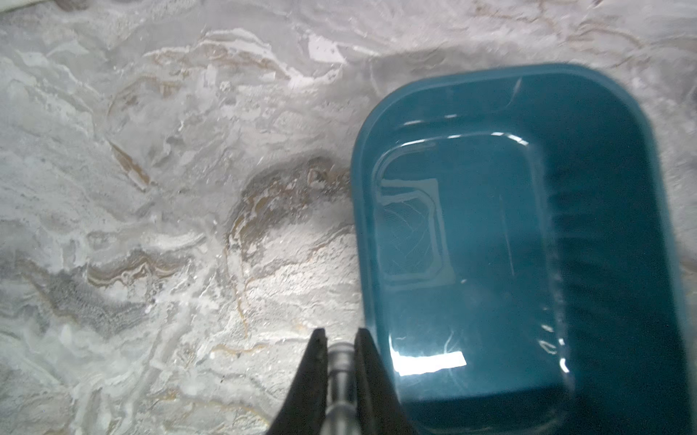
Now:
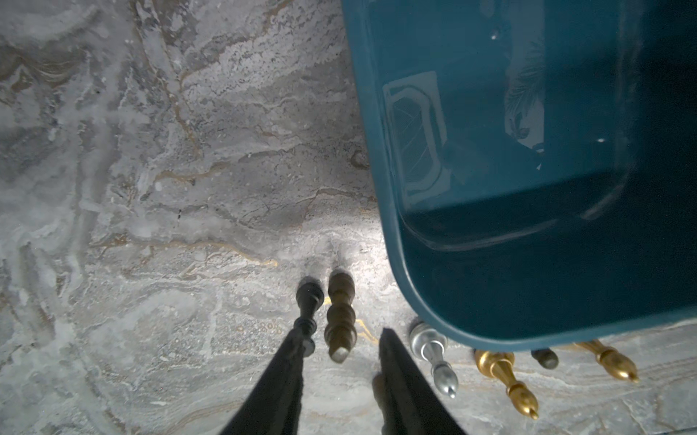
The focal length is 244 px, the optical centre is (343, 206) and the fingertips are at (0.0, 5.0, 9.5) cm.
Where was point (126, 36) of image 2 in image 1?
[218, 252]
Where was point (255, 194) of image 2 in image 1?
[283, 370]
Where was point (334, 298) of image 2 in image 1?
out of view
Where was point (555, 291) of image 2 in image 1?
out of view
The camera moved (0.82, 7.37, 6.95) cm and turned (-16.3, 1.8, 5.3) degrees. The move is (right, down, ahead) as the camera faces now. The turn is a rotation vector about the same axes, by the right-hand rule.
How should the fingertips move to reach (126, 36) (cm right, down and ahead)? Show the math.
Match in image 1: (218, 252)
Lens distortion: small, but non-square pixels can throw off triangulation
Estimated depth ~ 12.9 cm
Right of the camera ~ -11.5 cm
Down from the camera ~ -8.5 cm
Offset = (right, down, depth) - fingertips = (-11.5, -8.5, 12.9) - (0.0, 5.0, 9.5) = (-11.5, -13.5, 3.4) cm
Between the fingers? no
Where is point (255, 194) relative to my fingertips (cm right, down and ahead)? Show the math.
Match in image 1: (283, 370)
Lens distortion: small, but non-square pixels can throw off triangulation
Estimated depth ~ 14.8 cm
Right of the camera = (x - centre x) * depth / focal length = (255 - 343) * 14.8 / 244 = -5.3 cm
Down from the camera = (y - centre y) * depth / focal length = (194 - 206) * 14.8 / 244 = -0.7 cm
Offset = (right, down, depth) - fingertips = (-5.3, -0.7, 14.8) - (0.0, 5.0, 9.5) = (-5.3, -5.7, 5.3) cm
Between the fingers? no
